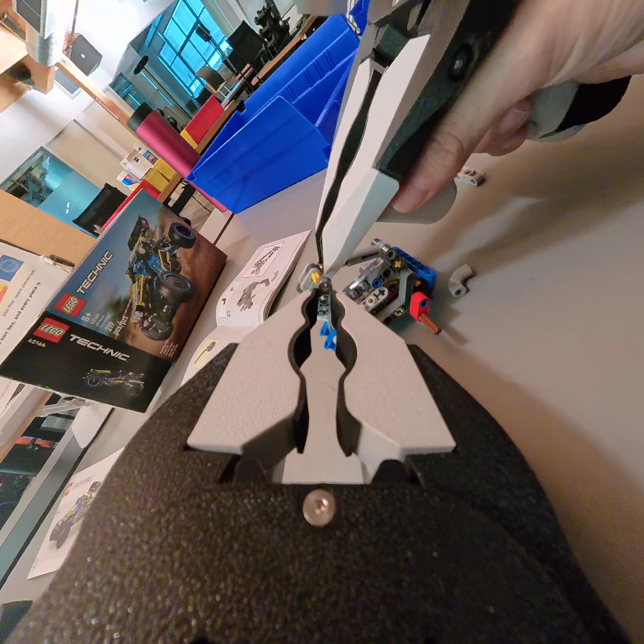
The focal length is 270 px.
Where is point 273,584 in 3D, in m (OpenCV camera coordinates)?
(-0.007, 0.040, 0.041)

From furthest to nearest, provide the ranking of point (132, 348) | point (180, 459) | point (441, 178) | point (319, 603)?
1. point (132, 348)
2. point (441, 178)
3. point (180, 459)
4. point (319, 603)

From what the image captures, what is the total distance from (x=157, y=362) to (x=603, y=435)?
0.402 metres

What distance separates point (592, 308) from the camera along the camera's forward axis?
12.1cm

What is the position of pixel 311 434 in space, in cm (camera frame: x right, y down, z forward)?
(-0.7, 7.4, 17.8)

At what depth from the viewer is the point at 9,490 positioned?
150.1 cm

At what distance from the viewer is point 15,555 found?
1.203 feet

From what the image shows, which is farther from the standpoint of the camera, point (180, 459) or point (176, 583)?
point (180, 459)

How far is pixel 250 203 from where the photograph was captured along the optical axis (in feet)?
1.676

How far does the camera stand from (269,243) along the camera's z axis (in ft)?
1.231

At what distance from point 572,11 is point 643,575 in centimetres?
17.2

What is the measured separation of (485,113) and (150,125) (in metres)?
0.628

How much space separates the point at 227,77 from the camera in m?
4.850

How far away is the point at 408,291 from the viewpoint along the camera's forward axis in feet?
0.507

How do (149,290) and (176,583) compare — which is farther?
(149,290)

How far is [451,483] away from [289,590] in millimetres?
37

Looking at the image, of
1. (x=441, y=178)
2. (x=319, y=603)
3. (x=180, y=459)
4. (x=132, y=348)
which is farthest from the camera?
(x=132, y=348)

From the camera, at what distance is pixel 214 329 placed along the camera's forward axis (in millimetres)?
346

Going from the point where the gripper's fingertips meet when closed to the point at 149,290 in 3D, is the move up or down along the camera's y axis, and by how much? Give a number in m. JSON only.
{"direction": "up", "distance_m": 0.026}

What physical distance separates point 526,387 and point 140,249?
1.355 ft

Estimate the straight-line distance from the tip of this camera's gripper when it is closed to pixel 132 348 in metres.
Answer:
0.294

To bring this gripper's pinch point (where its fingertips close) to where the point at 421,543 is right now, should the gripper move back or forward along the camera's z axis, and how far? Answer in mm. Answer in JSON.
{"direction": "back", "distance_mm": 107}

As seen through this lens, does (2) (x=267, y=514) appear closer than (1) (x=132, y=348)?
Yes

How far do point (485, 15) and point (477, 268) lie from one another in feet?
0.377

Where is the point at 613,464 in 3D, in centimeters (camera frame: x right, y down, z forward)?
(10.3, 5.0, 9.5)

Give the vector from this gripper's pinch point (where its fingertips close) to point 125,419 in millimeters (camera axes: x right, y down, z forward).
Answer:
(-271, 149, 220)

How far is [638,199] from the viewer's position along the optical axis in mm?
132
